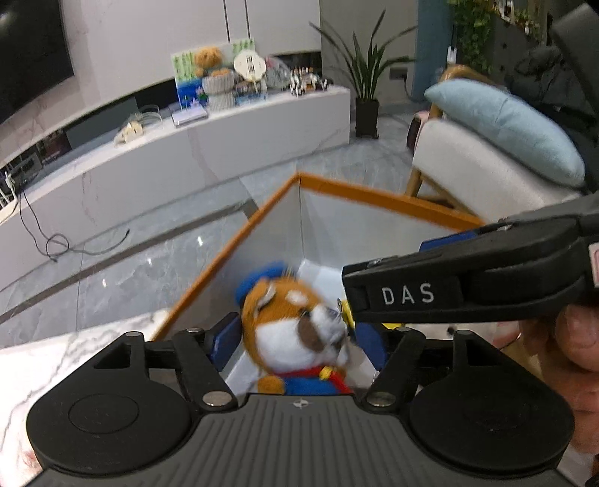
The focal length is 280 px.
| more distant: the point at x=132, y=56 or the point at x=461, y=224 | point at x=132, y=56 |
| viewer distance to the point at x=293, y=14 (mm) | 1025 |
| camera-to-point at x=209, y=53 distance (mm) | 941 |
| the point at x=132, y=56 ↔ the point at x=461, y=224 distance (mm) | 1356 |
| estimated depth of the point at x=75, y=183 (mm) | 839 |
| the point at x=221, y=266 distance from lens (mm) | 176 |
| the point at x=304, y=89 distance from viewpoint (mm) | 1160 |
| spatial distance the point at x=209, y=53 to the point at x=293, y=14 (mm) | 493 |
